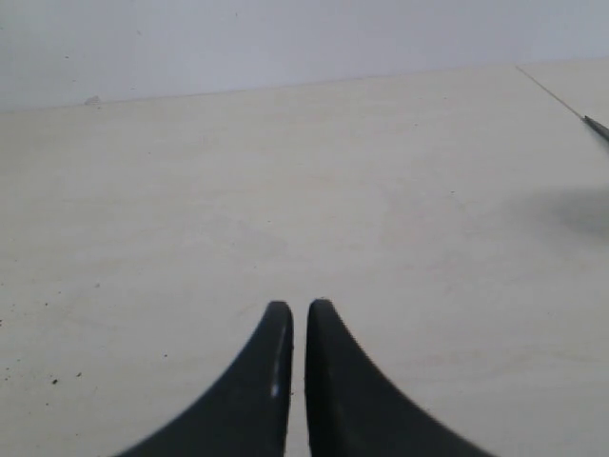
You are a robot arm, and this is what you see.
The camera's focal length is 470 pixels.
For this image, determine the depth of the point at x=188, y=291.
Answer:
Close to 366 millimeters.
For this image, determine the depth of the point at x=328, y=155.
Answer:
Close to 518 millimeters.
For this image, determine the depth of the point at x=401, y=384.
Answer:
Close to 291 millimeters.
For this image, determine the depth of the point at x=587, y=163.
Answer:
Close to 472 millimeters.
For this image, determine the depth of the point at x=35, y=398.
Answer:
Close to 300 millimeters.
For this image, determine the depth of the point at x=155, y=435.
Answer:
Close to 61 millimeters.
